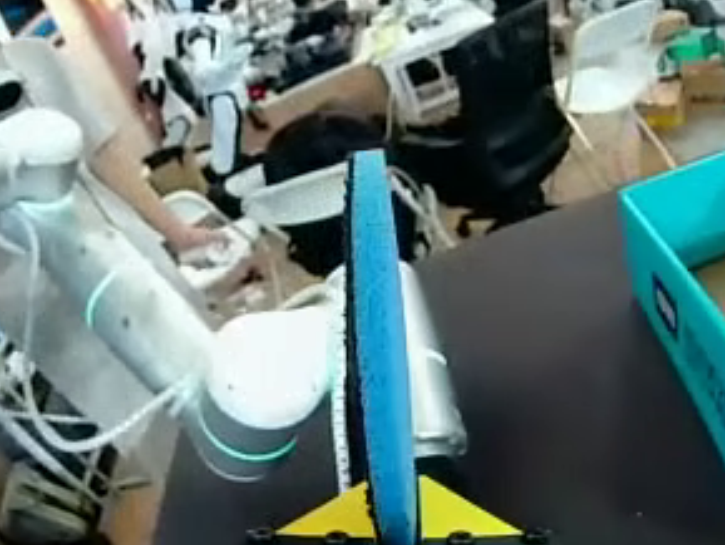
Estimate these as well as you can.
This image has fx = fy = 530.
[request] what is distance of pixel (242, 445) to the camera
Answer in meters. Just the number.
[reply] 0.43
[request] Which is the closer of the two, pixel (131, 129) or pixel (214, 59)?
[reply] pixel (214, 59)
[request] For this image, is pixel (467, 455) less than 0.9 metres away from the camera?
[reply] yes
[request] Of the two, pixel (608, 131) and pixel (405, 463), which one is farther back?
[reply] pixel (608, 131)
[request] In this picture, how far from the camera is pixel (81, 538) (meters)? Just the number.
[reply] 1.57
[request] how far is it pixel (242, 445) to pixel (467, 455)
Answer in meters. Just the number.
[reply] 0.22
[request] I'm wondering how far pixel (81, 538) is from pixel (131, 129). Answer in meters. Just the number.
[reply] 3.50
